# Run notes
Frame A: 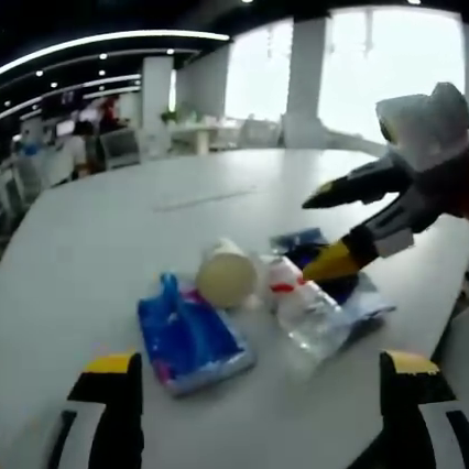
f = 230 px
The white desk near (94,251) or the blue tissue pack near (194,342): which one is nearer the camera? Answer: blue tissue pack
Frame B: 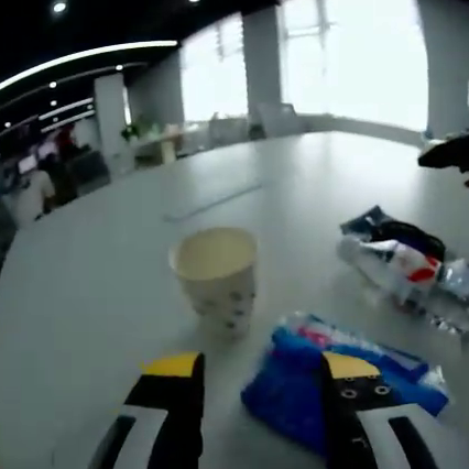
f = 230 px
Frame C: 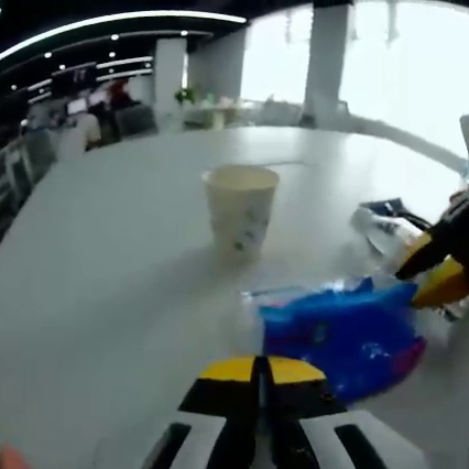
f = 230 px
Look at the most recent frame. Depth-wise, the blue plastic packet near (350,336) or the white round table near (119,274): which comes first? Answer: blue plastic packet
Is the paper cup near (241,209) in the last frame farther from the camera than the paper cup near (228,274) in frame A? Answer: No.
